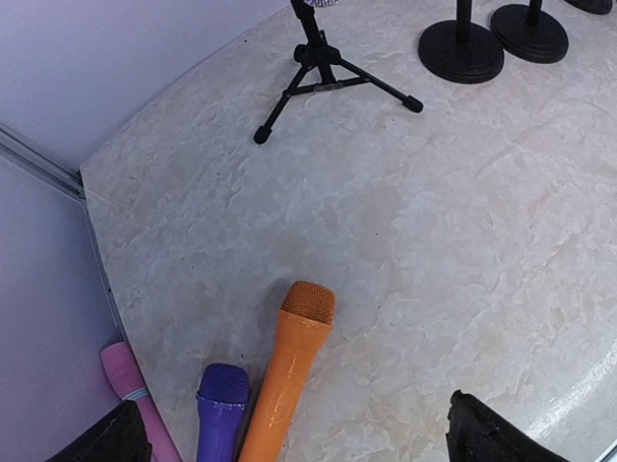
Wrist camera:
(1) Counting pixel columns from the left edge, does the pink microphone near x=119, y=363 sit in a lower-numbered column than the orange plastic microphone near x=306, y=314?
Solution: Yes.
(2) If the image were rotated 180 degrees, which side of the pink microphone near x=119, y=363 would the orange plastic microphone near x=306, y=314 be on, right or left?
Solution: Left.
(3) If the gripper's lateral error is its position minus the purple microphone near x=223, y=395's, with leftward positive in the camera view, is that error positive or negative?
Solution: Negative.
